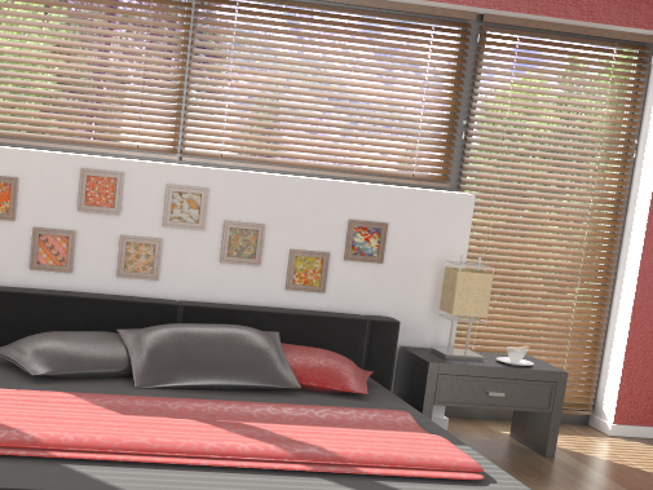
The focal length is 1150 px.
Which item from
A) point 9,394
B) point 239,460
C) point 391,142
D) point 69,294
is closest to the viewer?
point 239,460

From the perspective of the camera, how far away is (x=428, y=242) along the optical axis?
5.79 metres

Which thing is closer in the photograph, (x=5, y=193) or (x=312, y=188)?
(x=5, y=193)

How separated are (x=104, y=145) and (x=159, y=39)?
0.58m

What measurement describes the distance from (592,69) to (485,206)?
89 centimetres

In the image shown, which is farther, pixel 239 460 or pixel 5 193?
pixel 5 193

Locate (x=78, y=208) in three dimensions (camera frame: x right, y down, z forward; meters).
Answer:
(-1.16, -0.17, 5.29)

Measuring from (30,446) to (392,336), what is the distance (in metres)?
2.50

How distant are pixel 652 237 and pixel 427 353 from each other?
57.3 inches

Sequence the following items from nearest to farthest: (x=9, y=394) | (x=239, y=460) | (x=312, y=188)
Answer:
(x=239, y=460)
(x=9, y=394)
(x=312, y=188)

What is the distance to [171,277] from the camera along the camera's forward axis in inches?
215

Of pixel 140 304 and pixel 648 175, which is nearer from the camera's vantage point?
pixel 140 304

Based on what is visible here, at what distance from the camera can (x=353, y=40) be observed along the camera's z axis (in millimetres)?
5865

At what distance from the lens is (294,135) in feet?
19.1

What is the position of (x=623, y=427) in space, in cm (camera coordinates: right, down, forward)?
(158, 98, 629)

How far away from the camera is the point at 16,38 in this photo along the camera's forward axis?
17.7ft

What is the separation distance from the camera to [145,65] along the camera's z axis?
5.61m

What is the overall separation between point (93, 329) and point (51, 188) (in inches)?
27.0

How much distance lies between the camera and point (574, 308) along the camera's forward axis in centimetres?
637

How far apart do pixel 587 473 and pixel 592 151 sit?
70.9 inches

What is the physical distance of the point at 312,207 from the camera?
5610 mm

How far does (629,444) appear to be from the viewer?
6134 millimetres

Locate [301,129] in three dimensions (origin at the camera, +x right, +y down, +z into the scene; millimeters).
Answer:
(-128, -573, 5834)
